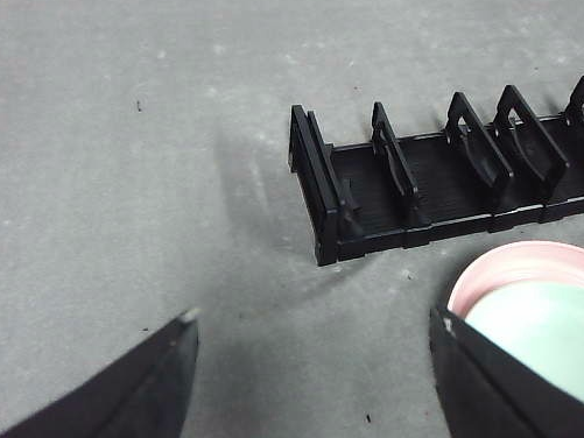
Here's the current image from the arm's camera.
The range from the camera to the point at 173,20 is 25 inches.
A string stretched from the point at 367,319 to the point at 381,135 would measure 7 inches.
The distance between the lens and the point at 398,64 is 24 inches.
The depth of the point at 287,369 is 16 inches.
